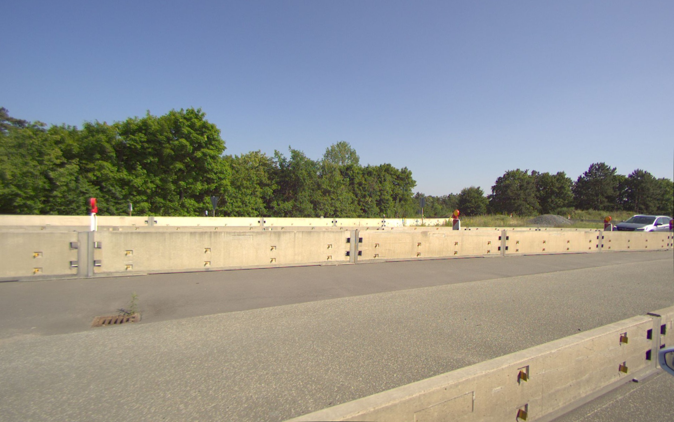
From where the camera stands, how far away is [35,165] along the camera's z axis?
23321 millimetres

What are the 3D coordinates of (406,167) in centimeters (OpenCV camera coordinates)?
(1468, -971, 7563)

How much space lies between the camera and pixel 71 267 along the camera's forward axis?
658cm

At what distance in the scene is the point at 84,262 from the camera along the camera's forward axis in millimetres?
6686

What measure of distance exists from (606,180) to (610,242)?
71.0 m

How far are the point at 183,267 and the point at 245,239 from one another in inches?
56.2

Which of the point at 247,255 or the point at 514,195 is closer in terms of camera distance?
the point at 247,255

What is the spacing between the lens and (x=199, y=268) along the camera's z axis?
7526 millimetres

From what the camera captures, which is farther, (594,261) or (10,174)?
(10,174)

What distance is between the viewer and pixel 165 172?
87.8 feet

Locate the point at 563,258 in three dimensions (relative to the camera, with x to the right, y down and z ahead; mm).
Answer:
(7274, 1388, 11208)

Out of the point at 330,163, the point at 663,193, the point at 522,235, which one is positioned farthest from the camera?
the point at 663,193

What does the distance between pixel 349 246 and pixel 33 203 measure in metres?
23.7

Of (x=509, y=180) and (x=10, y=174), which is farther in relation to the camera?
(x=509, y=180)

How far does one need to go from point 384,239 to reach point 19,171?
25.4m

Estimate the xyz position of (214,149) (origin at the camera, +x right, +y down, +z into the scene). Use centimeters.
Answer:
(-998, -488, 2764)

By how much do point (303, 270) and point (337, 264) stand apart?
120 cm

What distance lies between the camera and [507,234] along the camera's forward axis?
12195mm

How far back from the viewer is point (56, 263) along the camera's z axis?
6509 millimetres

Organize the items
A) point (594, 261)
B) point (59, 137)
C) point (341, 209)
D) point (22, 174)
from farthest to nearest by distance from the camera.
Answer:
point (341, 209) > point (59, 137) > point (22, 174) > point (594, 261)

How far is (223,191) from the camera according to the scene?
1328 inches

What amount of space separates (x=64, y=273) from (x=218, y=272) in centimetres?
277

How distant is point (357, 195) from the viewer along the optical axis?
48119 millimetres
